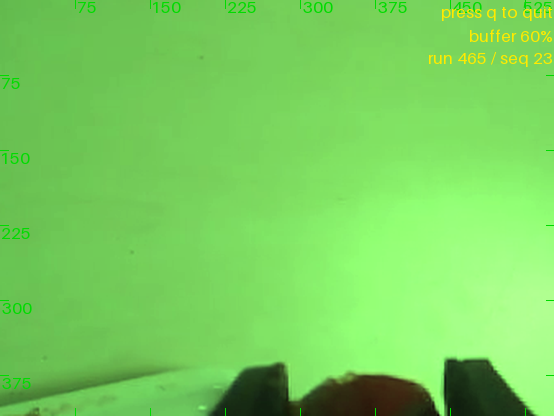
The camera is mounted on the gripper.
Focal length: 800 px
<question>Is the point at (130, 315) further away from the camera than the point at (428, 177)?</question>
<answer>No</answer>
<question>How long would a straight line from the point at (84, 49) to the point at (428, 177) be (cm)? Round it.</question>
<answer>18 centimeters</answer>
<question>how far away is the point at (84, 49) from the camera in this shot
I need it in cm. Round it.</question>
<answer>28 centimeters</answer>
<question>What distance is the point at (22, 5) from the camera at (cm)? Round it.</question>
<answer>27 centimeters</answer>
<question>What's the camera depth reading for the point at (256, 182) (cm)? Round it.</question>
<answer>31 centimeters</answer>
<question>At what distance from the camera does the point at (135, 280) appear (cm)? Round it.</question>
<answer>27 centimeters</answer>
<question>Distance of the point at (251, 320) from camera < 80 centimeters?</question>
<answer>Yes</answer>
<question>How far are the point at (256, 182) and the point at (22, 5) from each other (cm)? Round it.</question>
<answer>10 centimeters</answer>
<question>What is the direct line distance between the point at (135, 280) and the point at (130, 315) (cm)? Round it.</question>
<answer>1 centimeter</answer>
